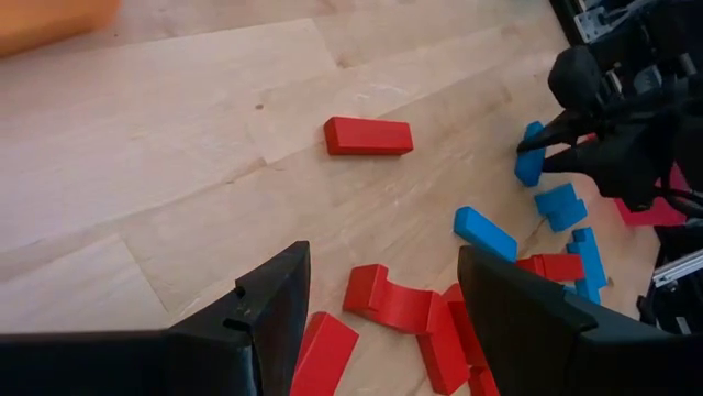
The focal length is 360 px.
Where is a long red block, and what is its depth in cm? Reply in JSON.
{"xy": [391, 304], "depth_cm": 24.6}
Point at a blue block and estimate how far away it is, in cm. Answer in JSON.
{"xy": [475, 227], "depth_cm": 32.3}
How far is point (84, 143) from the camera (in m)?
0.180
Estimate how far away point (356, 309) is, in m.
0.236
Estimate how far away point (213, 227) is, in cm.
20.7
